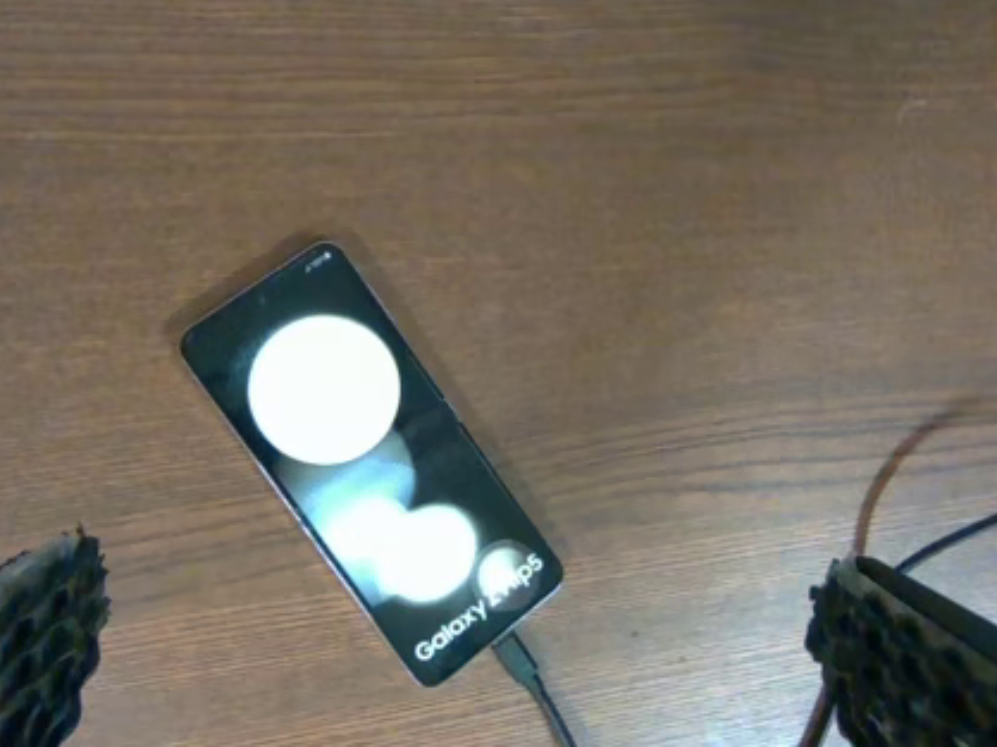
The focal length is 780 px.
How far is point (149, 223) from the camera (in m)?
0.291
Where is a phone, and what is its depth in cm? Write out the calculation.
Pixel: (301, 361)
Endpoints: (252, 287), (495, 638)
Size in the image = √((495 − 252)² + (638 − 287)²) = 427 px
True size ≈ 16.3 cm
Depth = focal length × true size ÷ size in the image = 780 × 16.3 ÷ 427 = 29.8 cm
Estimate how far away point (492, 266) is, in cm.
31.7
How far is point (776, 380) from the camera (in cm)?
33.9
